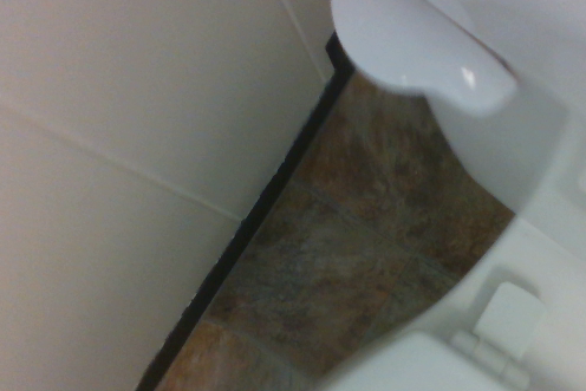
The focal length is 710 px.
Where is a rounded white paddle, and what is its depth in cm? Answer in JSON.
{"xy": [415, 46], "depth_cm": 24.5}
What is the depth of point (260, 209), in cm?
78.5
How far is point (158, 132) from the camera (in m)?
0.521
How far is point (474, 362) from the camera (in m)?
0.455
